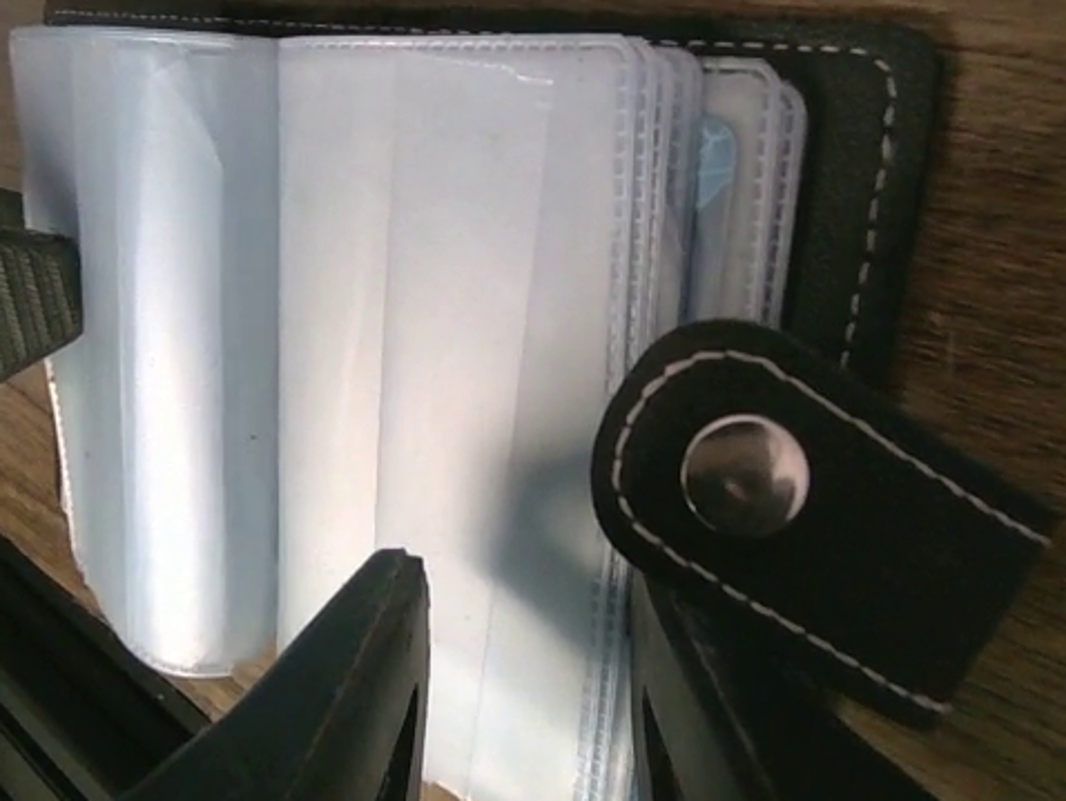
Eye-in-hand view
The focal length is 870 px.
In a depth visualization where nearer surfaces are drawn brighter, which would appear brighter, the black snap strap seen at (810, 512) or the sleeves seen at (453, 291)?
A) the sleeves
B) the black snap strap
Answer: B) the black snap strap
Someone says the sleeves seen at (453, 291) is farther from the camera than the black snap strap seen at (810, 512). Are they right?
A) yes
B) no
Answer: A) yes
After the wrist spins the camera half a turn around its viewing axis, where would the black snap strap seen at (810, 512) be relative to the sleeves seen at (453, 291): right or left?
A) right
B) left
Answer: B) left
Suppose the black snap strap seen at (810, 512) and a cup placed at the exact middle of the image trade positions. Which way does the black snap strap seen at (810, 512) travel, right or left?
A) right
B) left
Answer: B) left
